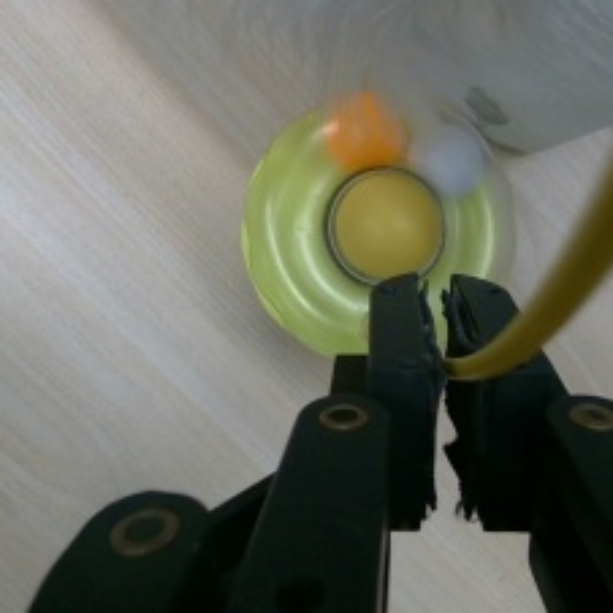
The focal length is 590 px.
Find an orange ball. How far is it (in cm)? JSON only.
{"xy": [364, 131], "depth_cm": 18.0}
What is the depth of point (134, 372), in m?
0.22
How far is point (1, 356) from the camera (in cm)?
21.7
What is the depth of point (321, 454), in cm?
6.5
